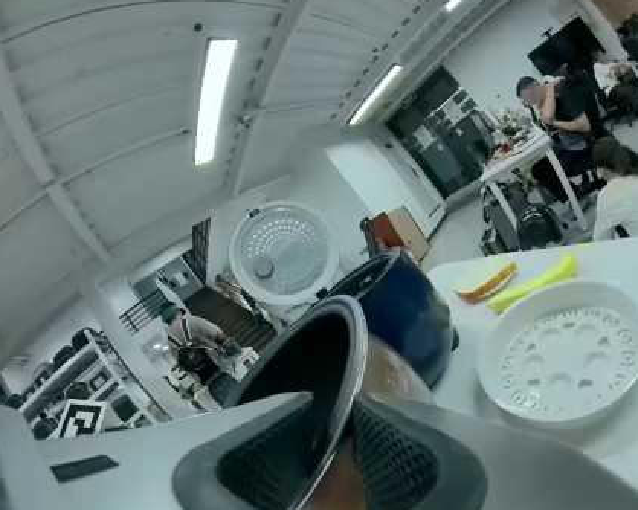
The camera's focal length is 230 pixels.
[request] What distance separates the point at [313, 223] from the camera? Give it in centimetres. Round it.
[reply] 60 cm.
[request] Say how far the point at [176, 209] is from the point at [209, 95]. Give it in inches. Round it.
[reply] 86 in.
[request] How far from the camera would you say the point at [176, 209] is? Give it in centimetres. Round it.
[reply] 315 cm.
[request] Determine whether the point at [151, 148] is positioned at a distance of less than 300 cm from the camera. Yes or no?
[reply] Yes.
